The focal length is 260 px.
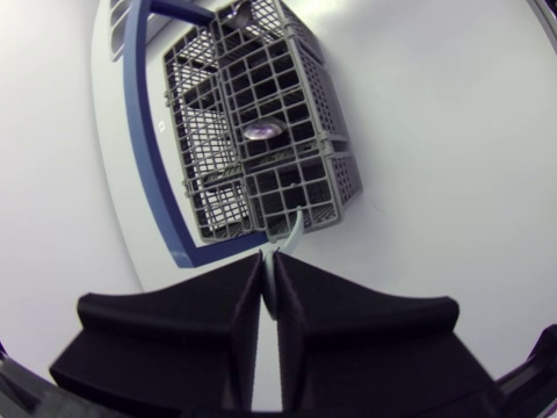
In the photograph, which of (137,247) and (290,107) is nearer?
(290,107)

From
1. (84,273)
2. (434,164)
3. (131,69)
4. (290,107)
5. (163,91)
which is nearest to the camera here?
(131,69)

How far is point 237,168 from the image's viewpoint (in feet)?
0.72

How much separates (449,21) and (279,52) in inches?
8.45

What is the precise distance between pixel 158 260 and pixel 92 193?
0.809 ft

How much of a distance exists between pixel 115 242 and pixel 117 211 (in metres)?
0.07

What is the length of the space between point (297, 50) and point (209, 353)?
20.8 centimetres

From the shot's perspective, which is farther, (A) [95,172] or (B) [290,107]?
(A) [95,172]

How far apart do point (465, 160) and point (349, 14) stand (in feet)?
0.72

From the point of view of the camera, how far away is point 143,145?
13.4cm

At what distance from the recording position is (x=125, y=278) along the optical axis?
54.8cm

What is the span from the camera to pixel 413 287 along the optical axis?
0.942 feet

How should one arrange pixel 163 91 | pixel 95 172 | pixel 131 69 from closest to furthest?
1. pixel 131 69
2. pixel 163 91
3. pixel 95 172

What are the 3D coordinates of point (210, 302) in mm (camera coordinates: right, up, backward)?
(-15, -21, -54)

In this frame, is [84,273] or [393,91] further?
[84,273]

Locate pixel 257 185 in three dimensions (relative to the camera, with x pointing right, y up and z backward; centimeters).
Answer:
(-1.7, 1.9, -20.9)

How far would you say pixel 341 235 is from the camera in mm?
317

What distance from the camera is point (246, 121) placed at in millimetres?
215

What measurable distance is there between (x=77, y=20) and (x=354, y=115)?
916 mm

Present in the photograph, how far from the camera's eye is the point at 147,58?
413 millimetres

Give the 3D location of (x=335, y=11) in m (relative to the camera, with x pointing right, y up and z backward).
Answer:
(0.075, 0.243, -0.254)

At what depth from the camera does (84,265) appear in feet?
1.52

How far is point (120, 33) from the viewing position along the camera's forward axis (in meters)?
0.39
